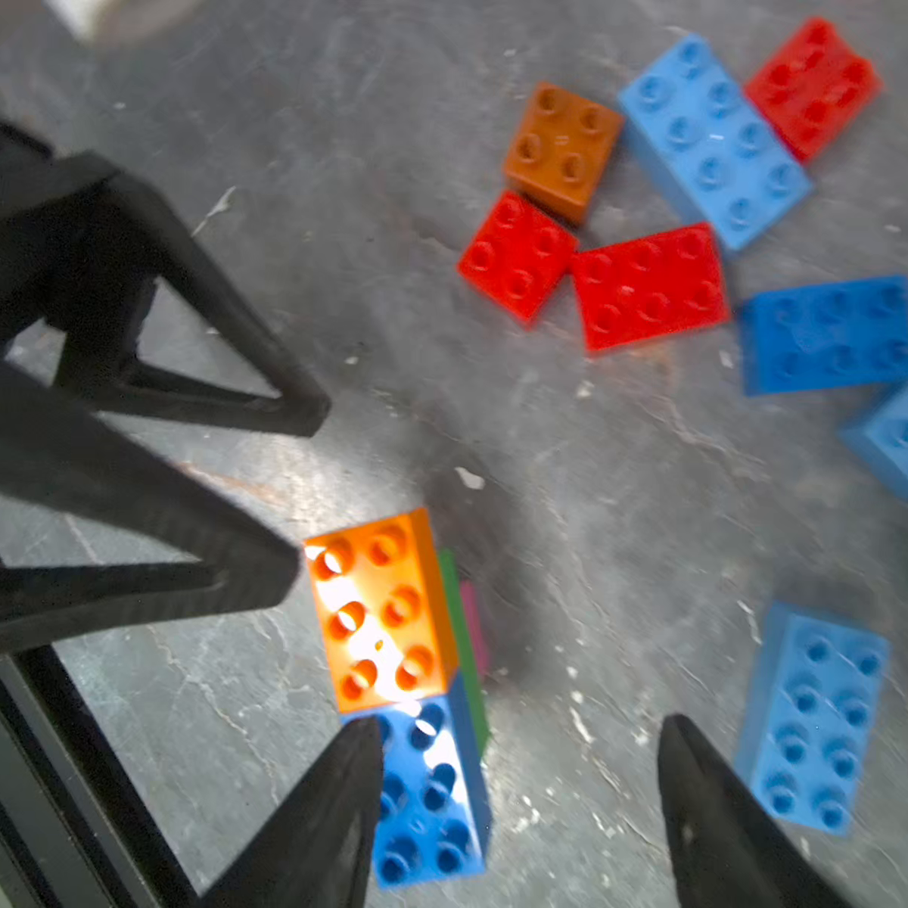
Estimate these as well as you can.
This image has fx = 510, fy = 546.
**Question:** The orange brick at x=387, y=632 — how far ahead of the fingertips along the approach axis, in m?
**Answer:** 0.043m.

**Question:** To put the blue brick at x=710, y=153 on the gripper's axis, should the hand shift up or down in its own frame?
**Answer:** Up.

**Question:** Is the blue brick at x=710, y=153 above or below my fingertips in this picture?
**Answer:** Above.

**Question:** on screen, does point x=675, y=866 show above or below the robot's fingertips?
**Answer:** Below.

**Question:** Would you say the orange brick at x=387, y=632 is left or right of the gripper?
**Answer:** Left.

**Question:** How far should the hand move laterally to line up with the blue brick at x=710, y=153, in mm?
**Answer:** 61mm right.

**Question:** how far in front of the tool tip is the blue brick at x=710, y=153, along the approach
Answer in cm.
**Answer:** 12.7cm.

